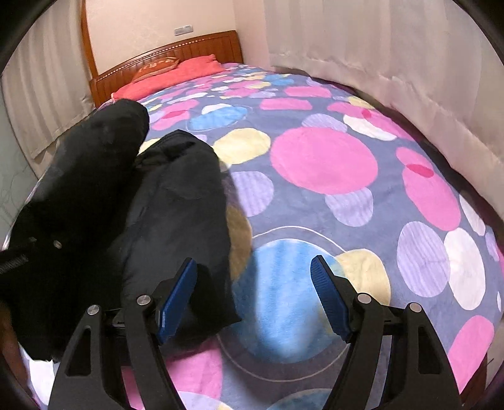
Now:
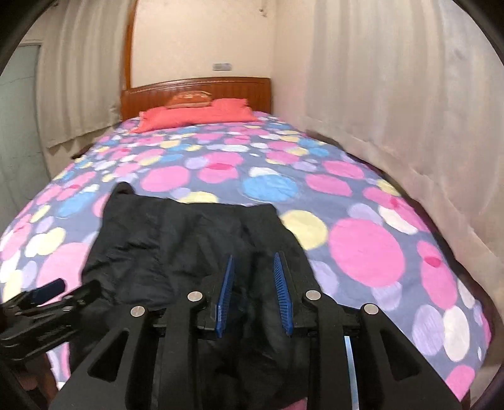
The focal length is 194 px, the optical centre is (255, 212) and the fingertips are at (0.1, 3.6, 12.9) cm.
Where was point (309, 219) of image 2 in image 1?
[251, 134]
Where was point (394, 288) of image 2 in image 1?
[362, 195]
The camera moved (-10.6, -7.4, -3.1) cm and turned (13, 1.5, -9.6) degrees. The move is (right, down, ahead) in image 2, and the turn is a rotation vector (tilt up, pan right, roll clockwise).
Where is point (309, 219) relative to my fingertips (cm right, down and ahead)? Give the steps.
Match in image 1: (251, 134)
Lens distortion: small
With the camera's turn undone = (251, 134) rotated by (-13, -1.5, 9.6) degrees = (255, 181)
Parallax in x = 255 − 309 = -54 px
Pixels from centre = 255 − 255 = 0 px
Depth = (focal length × move right − pixels from centre × move ahead) ÷ parallax = (194 × (-10.6) − 0 × (-3.1)) ÷ (-54) = (-2056.4 − 0) ÷ (-54) = -2056.4 ÷ (-54) = 38.1 cm
Right of the camera ≈ 11.0 cm
Down from the camera ≈ 1.4 cm
From the fingertips = (right, down, depth) − fingertips = (11.0, 1.4, 38.1) − (0.1, 3.6, 12.9) = (10.9, -2.2, 25.2) cm
Would the fingertips close on that exact spot? no
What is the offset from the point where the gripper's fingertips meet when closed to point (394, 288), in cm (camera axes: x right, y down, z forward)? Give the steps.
Match in image 1: (362, 195)
Lens distortion: too large to triangulate
Depth by eye ≈ 23.5 cm
Right of the camera ≈ 22.6 cm
Down from the camera ≈ 12.3 cm
From the fingertips = (right, down, depth) − fingertips = (22.6, 12.3, 23.5) − (0.1, 3.6, 12.9) = (22.5, 8.7, 10.6) cm
Would the fingertips close on that exact spot? no
